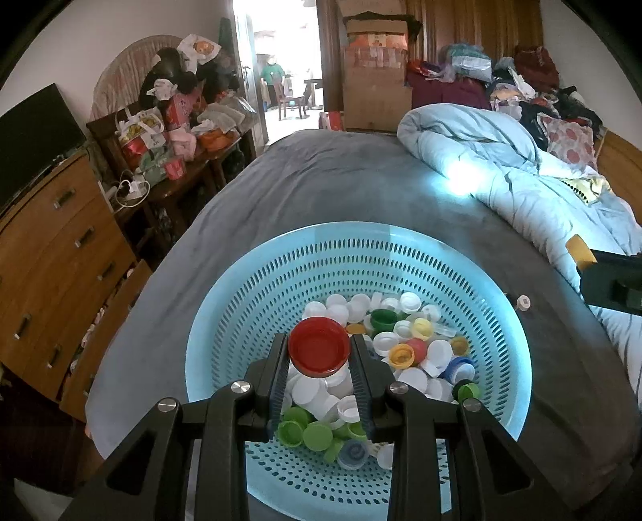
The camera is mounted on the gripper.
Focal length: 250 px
Prompt: camera to the point at 160,234 distance pls
I need it in millimetres. A rough figure will do. Leave out the unit.
Response: 1080

Prompt: Report the depth difference of the point at 425,197 with respect to the point at 498,437. I need it in millimetres. A rough figure will do. Leave out the unit.
Response: 565

Prompt: Is the point at 314,454 in excess of 100 mm from the lens? Reply YES or NO.
Response: YES

Prompt: Is the point at 499,312 or the point at 175,407 the nearer one?
Response: point at 175,407

Prompt: What's the as-the-crow-flies distance from the point at 498,437 to the point at 527,301? I need it in millimetres. A rough figure will do. Leave out the unit.
Response: 460

